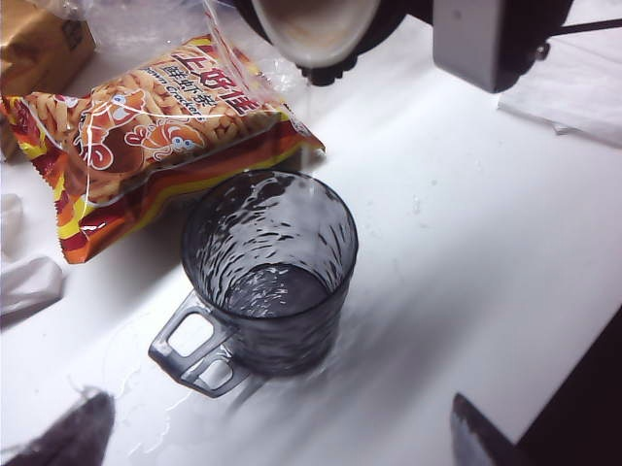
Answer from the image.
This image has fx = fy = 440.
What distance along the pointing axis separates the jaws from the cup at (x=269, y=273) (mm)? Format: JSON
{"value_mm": 159}
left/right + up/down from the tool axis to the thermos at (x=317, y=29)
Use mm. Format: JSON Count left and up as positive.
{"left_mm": -8, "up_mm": 69}
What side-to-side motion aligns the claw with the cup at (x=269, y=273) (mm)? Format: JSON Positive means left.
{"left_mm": 23}
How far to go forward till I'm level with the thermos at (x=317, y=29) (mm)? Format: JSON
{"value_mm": 78}
